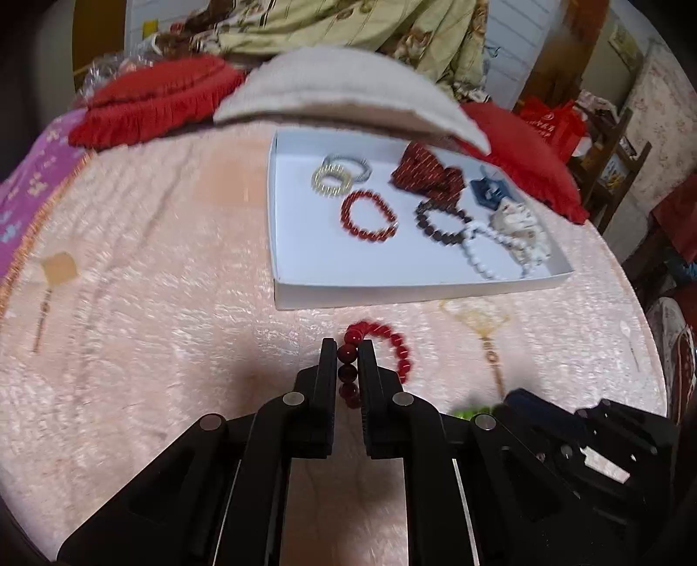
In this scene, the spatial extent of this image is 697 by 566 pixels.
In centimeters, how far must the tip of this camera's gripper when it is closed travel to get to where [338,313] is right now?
5.4

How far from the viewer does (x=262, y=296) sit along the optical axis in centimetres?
17.6

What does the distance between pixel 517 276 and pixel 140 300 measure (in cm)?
34.9

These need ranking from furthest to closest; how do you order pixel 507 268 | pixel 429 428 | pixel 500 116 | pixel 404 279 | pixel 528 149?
pixel 500 116 > pixel 528 149 > pixel 507 268 > pixel 404 279 > pixel 429 428

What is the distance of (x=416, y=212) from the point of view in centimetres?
26.0

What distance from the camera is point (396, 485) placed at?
0.123 meters

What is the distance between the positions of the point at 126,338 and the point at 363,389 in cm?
16.0

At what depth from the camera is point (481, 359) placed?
18.5 centimetres

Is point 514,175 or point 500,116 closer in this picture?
point 514,175

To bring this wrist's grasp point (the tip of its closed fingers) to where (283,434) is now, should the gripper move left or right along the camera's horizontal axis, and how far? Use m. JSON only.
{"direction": "left", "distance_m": 0.017}

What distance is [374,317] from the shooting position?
0.186 m

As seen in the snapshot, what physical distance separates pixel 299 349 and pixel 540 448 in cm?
14.7

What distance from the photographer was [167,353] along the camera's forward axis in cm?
13.8

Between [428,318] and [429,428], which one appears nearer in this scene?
[429,428]

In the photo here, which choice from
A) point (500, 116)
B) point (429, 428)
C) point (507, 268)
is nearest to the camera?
point (429, 428)

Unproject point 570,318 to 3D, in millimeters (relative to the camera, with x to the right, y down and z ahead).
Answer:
(273, 40, 239)

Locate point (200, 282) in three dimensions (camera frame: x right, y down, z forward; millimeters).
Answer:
(-102, -2, 171)

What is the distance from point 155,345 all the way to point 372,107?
374 mm

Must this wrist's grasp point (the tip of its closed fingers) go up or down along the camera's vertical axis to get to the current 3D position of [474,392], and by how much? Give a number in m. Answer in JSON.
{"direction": "down", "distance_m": 0.043}

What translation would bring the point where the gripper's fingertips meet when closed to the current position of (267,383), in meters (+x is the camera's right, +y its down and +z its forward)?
(-0.045, 0.022, 0.014)

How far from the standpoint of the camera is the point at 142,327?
0.141 meters

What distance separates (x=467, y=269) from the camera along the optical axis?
0.237 m

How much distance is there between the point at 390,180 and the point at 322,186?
8.8 cm

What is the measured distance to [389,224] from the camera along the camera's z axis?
0.806ft

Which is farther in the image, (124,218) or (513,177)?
(513,177)

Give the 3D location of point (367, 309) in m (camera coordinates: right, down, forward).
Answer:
(0.015, 0.017, 0.188)

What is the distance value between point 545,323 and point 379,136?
1.142 ft
